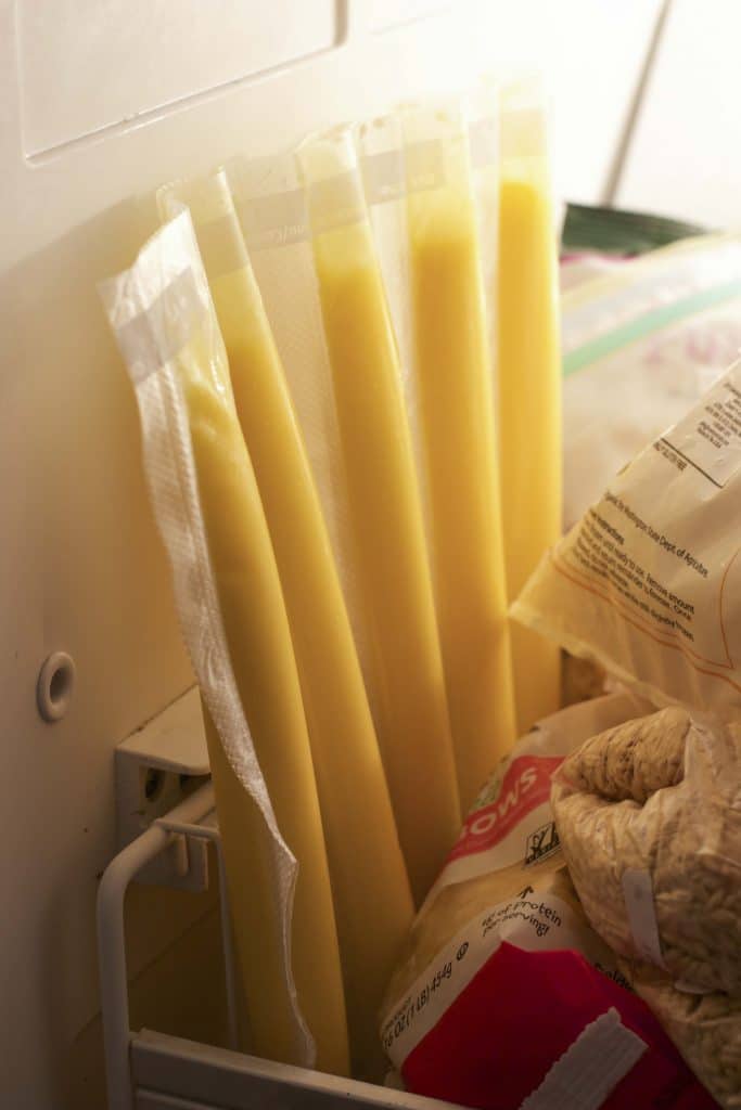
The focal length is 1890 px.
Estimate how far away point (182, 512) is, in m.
0.531
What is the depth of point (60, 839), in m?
0.592
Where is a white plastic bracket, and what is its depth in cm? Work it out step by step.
Location: (165, 788)
Endpoints: (165, 883), (176, 699)
Apparent size = √((176 - 165)² + (883 - 699)²) = 184 px
Physical size ≈ 6.0 cm
Depth = focal length · physical size / apparent size = 1890 · 6.0 / 184 = 61.6 cm
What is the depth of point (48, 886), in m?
0.590
